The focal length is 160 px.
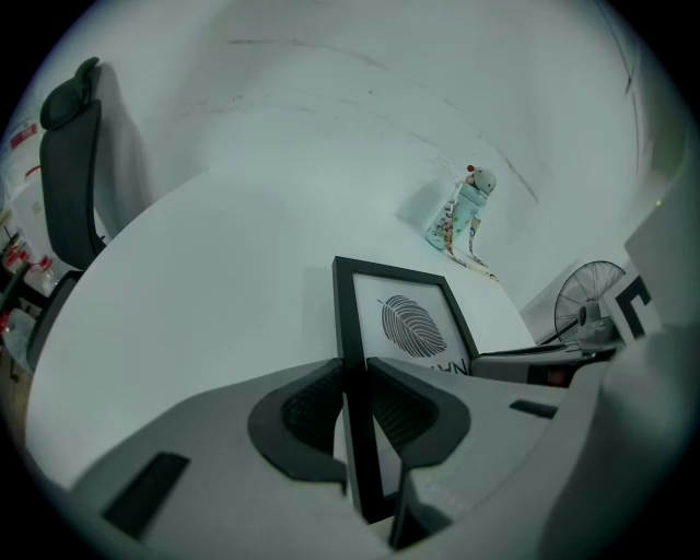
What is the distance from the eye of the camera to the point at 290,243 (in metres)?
0.23

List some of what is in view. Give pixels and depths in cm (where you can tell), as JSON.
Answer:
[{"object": "floor fan", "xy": [586, 306]}, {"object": "rail", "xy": [356, 327], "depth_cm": 12.9}]

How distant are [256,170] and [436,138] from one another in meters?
0.45

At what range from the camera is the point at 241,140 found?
0.909 feet

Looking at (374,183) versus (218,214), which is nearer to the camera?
(218,214)

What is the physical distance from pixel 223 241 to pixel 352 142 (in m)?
0.34

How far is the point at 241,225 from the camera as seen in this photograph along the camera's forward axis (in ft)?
0.73

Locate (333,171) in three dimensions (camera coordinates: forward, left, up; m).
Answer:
(0.362, 0.044, 0.262)

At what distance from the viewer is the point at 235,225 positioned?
218mm

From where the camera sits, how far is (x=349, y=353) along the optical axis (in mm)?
117

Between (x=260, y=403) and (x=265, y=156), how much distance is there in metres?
0.47

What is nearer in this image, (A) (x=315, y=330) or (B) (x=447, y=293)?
(A) (x=315, y=330)

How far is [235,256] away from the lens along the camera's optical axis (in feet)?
0.60

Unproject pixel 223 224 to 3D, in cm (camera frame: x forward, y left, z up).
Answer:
(21.1, 19.7, 8.3)

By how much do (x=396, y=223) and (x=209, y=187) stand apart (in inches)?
17.98

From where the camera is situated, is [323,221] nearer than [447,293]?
No

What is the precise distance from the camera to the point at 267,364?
122mm

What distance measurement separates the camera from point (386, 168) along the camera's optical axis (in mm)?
361
